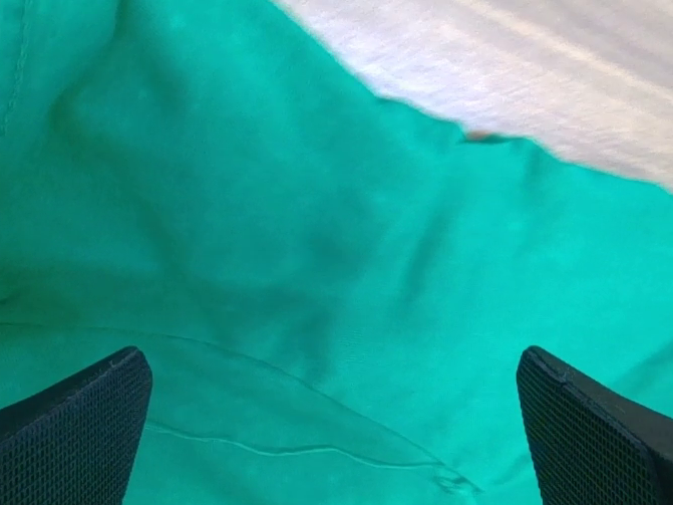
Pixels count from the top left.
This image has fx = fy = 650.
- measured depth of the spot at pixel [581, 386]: 113mm
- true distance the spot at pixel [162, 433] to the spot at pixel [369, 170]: 101mm
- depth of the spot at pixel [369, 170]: 202mm
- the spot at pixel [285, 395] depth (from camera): 213mm
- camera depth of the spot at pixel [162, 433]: 193mm
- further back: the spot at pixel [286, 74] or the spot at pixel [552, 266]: the spot at pixel [552, 266]
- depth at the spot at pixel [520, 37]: 227mm
